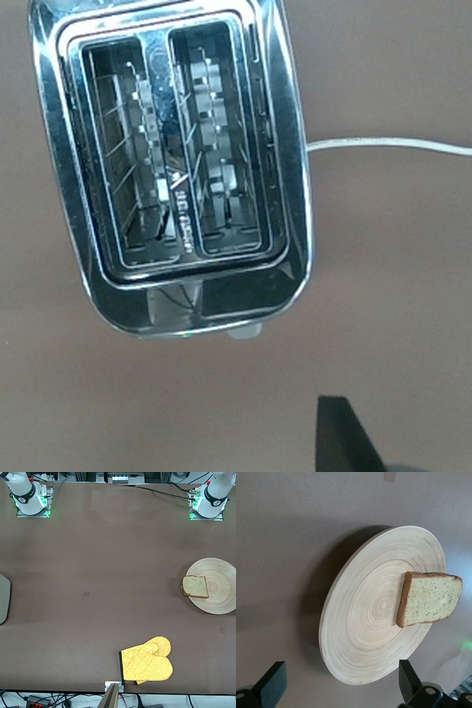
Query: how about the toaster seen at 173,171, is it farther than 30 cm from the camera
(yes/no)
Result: yes
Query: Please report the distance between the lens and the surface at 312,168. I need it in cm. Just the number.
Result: 54.2
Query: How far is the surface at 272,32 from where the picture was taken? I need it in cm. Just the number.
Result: 33.2
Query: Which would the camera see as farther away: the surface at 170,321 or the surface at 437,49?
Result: surface at 437,49
